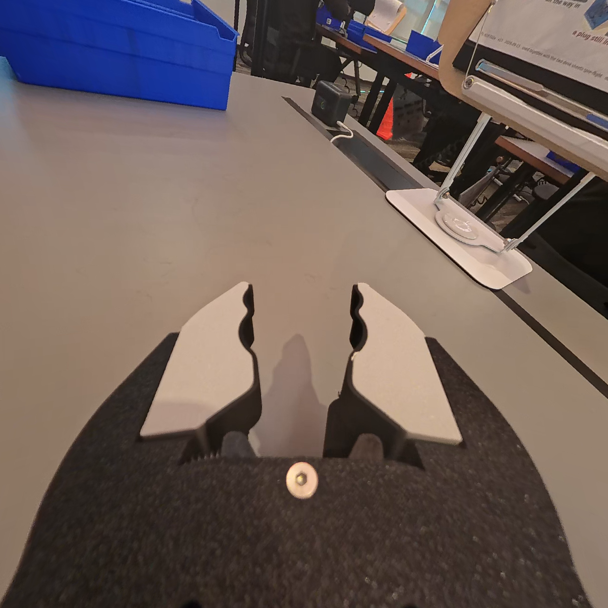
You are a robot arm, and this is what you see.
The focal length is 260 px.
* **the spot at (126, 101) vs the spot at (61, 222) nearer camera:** The spot at (61, 222).
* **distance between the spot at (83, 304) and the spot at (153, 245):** 2.9 inches.
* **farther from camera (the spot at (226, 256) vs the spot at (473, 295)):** The spot at (473, 295).
